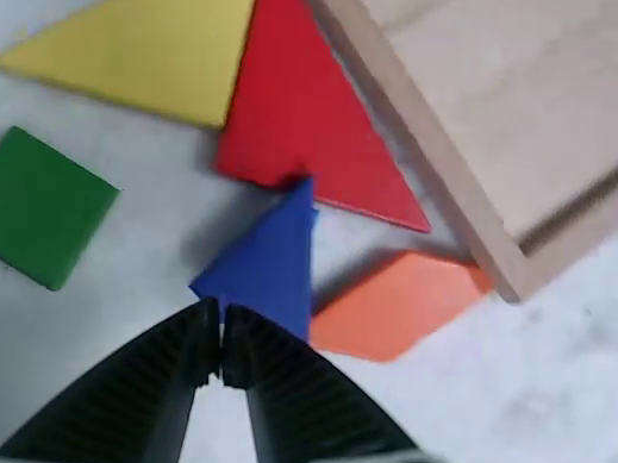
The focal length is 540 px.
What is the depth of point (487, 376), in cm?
17.3
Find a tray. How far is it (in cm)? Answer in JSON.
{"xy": [418, 121], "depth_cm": 16.8}
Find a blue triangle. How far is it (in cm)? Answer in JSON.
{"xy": [267, 262], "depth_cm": 15.3}
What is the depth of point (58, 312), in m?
0.162
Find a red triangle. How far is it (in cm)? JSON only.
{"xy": [303, 135], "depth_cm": 16.3}
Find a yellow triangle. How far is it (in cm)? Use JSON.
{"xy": [160, 32], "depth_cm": 15.8}
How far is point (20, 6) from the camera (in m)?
0.158
